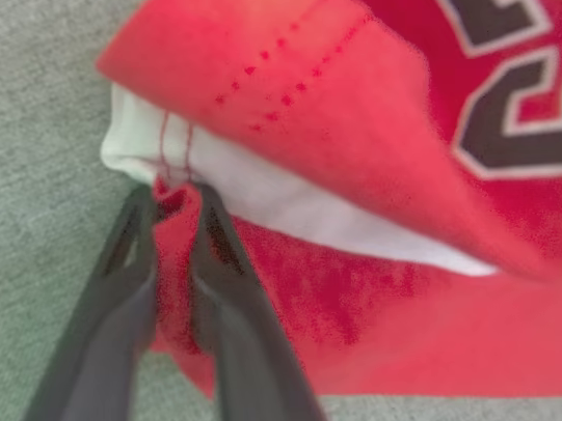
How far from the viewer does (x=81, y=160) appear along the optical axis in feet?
0.288

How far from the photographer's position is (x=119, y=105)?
0.086m

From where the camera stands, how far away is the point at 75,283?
93mm

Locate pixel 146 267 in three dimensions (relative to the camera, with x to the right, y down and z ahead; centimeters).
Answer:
(-2.1, 0.9, 7.9)

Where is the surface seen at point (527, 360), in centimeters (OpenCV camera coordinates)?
(5.6, 3.4, 13.7)

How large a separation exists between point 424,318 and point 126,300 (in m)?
0.068

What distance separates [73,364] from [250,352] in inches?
0.90

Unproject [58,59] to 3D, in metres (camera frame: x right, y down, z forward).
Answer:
(-0.039, -0.027, 0.082)

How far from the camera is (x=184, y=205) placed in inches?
3.70

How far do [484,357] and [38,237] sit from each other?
0.103 m

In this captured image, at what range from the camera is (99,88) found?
0.086m

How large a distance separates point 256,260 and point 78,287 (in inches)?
1.40

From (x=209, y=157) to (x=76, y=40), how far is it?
3.2cm

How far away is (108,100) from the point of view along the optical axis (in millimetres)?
87

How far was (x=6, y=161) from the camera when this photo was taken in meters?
0.083

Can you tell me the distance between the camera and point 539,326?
0.436 feet

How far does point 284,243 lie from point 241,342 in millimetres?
38

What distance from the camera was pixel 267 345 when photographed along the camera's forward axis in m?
0.070
